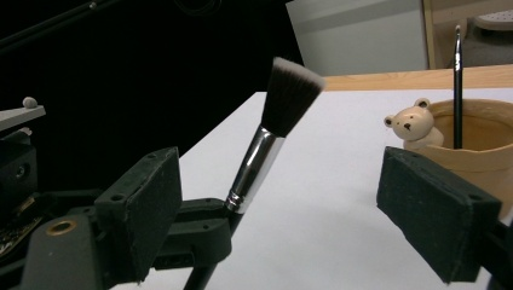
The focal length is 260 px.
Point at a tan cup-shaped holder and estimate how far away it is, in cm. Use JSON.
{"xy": [479, 162], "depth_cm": 17.8}
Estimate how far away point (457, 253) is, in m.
0.063
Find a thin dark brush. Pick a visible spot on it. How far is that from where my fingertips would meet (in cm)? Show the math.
Where the fingertips would meet: pixel (276, 160), depth ≈ 11.2 cm
Thin dark brush: pixel (297, 85), depth ≈ 10.7 cm
Ahead = object depth - fingertip depth = 10.7 - 11.2 = -0.5 cm
Right of the fingertips ≈ 0.8 cm
Down from the fingertips ≈ -3.1 cm
Distance = √(ahead² + right² + down²) = √((-0.5)² + 0.8² + (-3.1)²) = 3.2 cm
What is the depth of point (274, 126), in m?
0.115
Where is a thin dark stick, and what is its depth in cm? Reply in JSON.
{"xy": [459, 63], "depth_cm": 21.4}
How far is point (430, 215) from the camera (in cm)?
7.1
